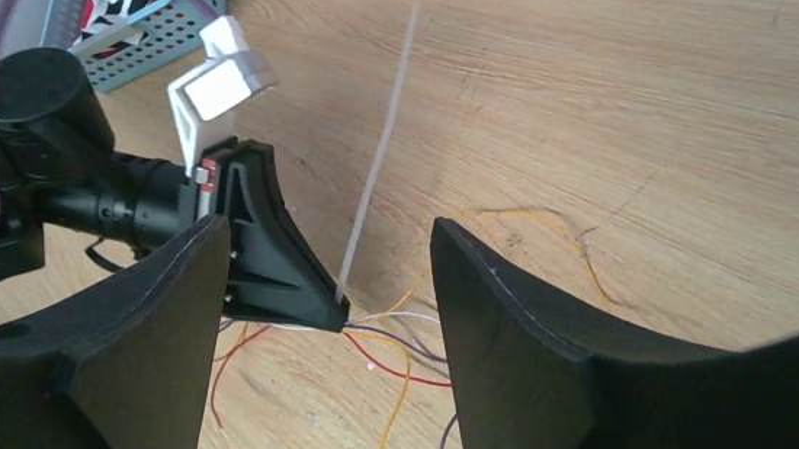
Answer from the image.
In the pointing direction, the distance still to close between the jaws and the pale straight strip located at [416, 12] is 32.1 cm.
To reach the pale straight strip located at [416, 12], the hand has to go right.
